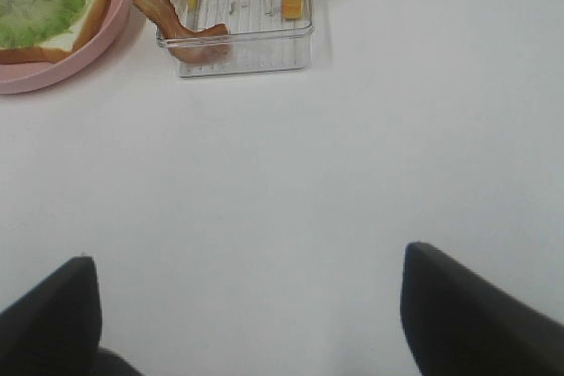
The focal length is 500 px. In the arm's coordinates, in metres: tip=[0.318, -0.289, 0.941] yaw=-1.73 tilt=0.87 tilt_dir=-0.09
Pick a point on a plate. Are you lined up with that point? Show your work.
Plate: at (24, 77)
Spot straight below the gripper: (262, 373)
Offset right in the image ≈ -0.203 m
Offset up in the image ≈ 0.245 m
Image right, in the arm's axes = (cos(yaw), sin(yaw)) = (cos(-1.73), sin(-1.73)) = (-0.159, -0.987)
Image up, in the arm's axes = (-sin(yaw), cos(yaw)) = (0.987, -0.159)
Move = offset right · image right + offset up · image up = -0.203 · (-0.159, -0.987) + 0.245 · (0.987, -0.159) = (0.274, 0.161) m
Target = tip + move = (0.318, -0.289) + (0.274, 0.161) = (0.592, -0.128) m
Length of the move = √(0.274² + 0.161²) = 0.318 m
Lined up (within 0.02 m)? 0.318 ≥ 0.02, so no
